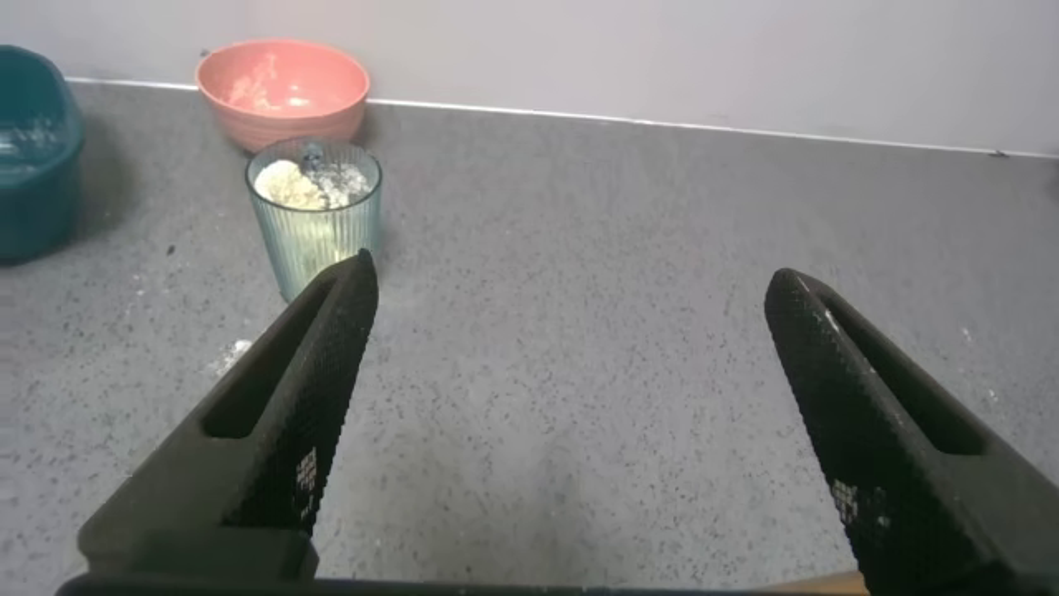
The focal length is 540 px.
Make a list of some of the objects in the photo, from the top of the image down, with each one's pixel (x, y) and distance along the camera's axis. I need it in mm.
- pink bowl: [260, 93], 534 mm
- ribbed glass cup: [298, 244], 345 mm

